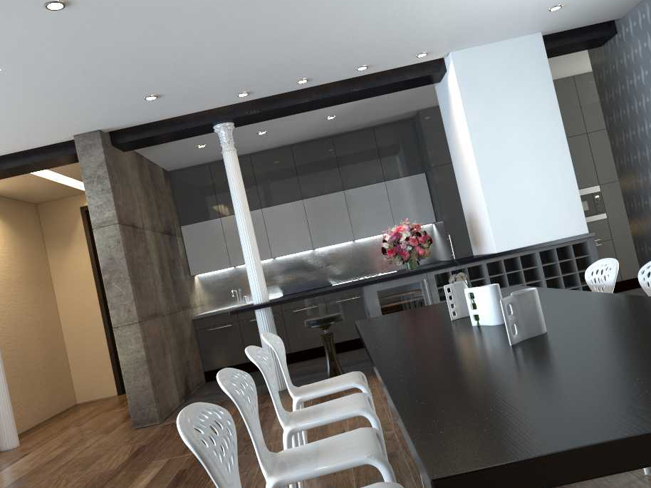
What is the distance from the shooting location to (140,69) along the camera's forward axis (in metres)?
5.00

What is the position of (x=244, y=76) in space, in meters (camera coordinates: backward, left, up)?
(-5.71, 0.73, 1.51)

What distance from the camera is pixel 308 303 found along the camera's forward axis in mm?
8507

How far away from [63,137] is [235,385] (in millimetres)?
4870

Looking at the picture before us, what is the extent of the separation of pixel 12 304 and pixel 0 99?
12.4 ft

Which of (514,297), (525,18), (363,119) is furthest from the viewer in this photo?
(363,119)

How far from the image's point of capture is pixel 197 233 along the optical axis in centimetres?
897

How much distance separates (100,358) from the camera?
30.0ft

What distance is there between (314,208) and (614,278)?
5.66 metres

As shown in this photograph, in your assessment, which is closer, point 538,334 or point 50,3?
point 538,334

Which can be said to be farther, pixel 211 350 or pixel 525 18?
pixel 211 350

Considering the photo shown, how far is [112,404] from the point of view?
8372mm

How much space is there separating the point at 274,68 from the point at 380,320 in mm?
2724

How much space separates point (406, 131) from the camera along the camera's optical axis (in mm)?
9014

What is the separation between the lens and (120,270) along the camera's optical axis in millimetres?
6267

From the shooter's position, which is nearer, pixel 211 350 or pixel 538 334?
pixel 538 334

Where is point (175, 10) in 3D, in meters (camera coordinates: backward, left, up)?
(-4.12, 0.98, 1.53)

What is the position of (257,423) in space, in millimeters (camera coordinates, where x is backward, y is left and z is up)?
(-2468, 266, -703)

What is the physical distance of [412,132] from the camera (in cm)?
901

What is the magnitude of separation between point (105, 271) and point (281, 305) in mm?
2808

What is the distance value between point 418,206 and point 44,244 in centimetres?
547

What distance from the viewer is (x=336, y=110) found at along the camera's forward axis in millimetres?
7682

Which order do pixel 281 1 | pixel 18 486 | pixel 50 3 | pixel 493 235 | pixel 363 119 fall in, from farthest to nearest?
pixel 363 119 → pixel 493 235 → pixel 18 486 → pixel 281 1 → pixel 50 3
